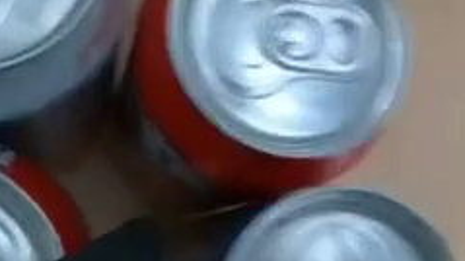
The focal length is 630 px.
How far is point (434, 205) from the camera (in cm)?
27.7
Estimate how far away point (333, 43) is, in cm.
13.9
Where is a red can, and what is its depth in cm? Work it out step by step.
Pixel: (273, 39)
Edge pixels: (133, 58), (407, 58)
Size in the image = 407 - 133 = 274 px
Actual size: about 6.1 cm
Depth = focal length * actual size / size in the image = 630 * 6.1 / 274 = 14.0 cm
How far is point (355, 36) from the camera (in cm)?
14.1
